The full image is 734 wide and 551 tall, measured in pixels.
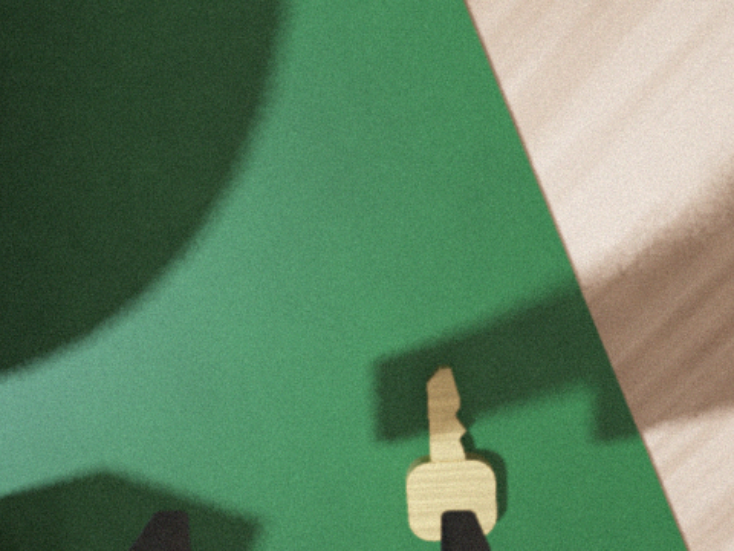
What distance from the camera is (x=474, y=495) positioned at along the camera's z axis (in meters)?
0.150

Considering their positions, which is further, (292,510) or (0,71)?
(292,510)

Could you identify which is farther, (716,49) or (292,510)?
(292,510)

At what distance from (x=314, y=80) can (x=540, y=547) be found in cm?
11.5

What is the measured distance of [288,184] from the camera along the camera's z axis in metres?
0.138

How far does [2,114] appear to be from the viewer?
0.135 m

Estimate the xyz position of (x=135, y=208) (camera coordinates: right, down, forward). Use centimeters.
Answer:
(-4.7, -1.4, 13.9)

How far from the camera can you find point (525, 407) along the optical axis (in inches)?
5.86

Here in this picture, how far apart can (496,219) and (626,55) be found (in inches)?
1.57

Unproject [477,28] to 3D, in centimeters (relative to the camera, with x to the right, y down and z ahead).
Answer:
(2.1, -4.8, 13.1)

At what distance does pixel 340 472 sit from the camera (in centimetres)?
15.3

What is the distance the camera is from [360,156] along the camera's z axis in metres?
0.136

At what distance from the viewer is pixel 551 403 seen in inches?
5.85

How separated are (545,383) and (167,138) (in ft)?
0.309

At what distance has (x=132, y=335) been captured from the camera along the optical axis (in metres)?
0.146

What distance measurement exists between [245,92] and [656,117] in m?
0.081
